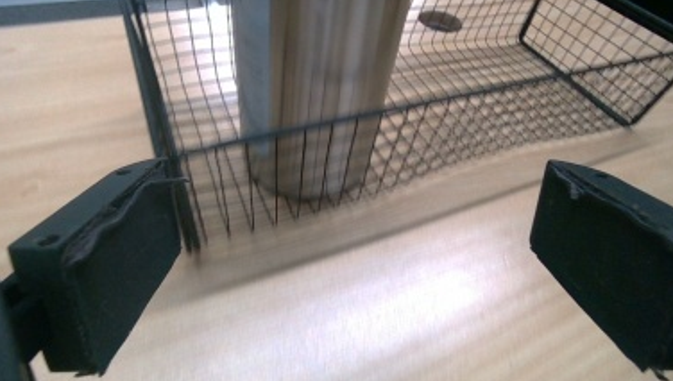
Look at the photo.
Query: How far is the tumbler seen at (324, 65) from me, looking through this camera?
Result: about 17.5 cm
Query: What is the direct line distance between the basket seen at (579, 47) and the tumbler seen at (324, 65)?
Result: about 37.5 cm
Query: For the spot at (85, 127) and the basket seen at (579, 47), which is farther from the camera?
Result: the basket seen at (579, 47)
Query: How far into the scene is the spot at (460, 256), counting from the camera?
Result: about 23.3 cm
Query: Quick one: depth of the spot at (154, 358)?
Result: about 18.1 cm
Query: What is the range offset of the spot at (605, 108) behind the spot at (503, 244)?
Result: about 10.3 cm
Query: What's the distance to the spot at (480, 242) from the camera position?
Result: about 24.1 cm
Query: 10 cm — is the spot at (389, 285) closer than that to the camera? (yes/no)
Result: no
